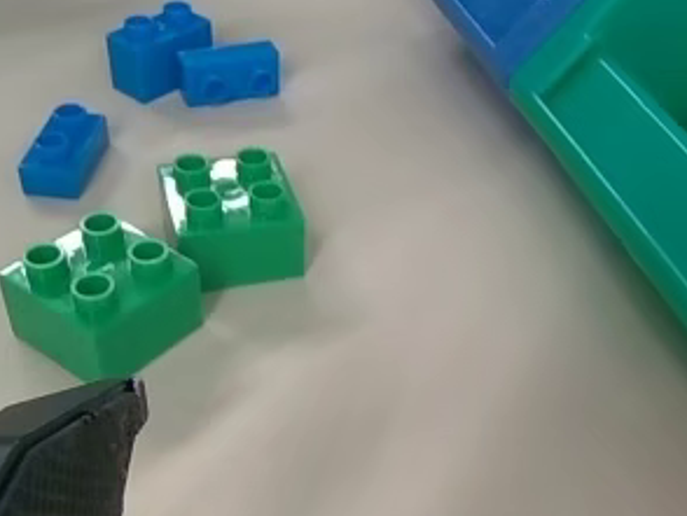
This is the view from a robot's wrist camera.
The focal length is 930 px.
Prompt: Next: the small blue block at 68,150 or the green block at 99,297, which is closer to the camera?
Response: The green block

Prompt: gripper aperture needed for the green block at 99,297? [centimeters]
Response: 3.8 centimeters

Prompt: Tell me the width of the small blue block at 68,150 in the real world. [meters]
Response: 0.018 meters

